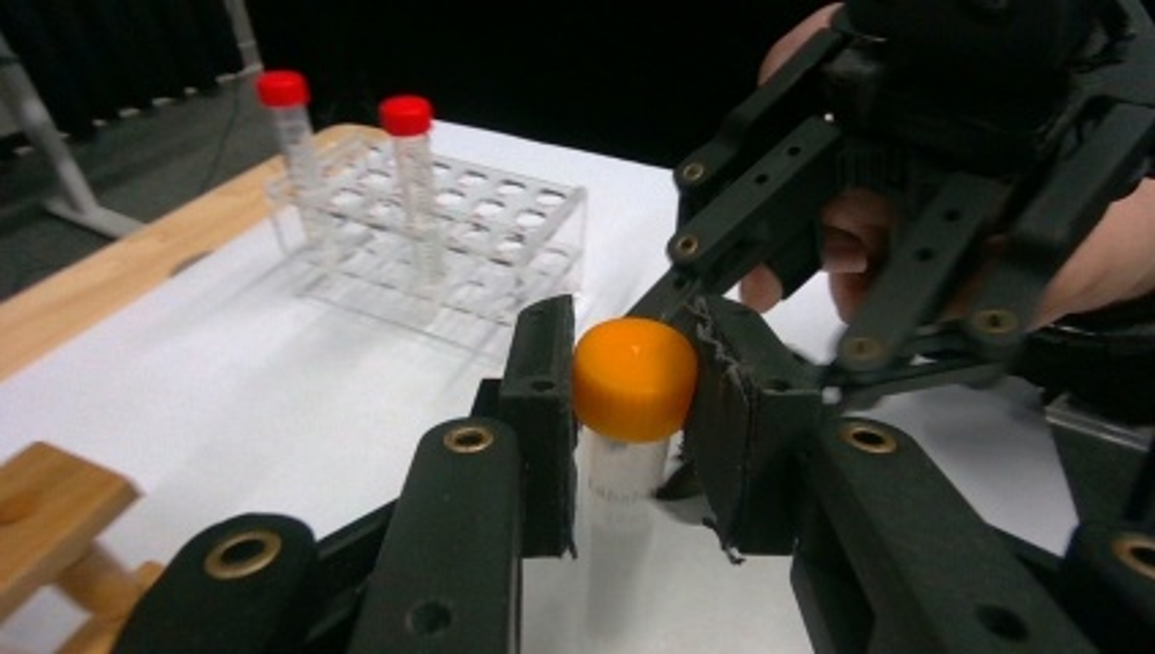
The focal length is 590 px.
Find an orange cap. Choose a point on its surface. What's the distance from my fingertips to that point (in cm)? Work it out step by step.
Where the fingertips would meet: pixel (628, 367), depth ≈ 11.4 cm
Orange cap: pixel (633, 374), depth ≈ 10.0 cm
Ahead = object depth - fingertip depth = 10.0 - 11.4 = -1.4 cm
Right of the fingertips ≈ 0.0 cm
Down from the fingertips ≈ 0.0 cm
Distance = sqrt(ahead^2 + right^2 + down^2) = sqrt((-1.4)^2 + 0.0^2 + 0.0^2) = 1.4 cm
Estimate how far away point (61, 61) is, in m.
1.750
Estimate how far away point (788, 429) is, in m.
0.074
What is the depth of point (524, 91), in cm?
112.7
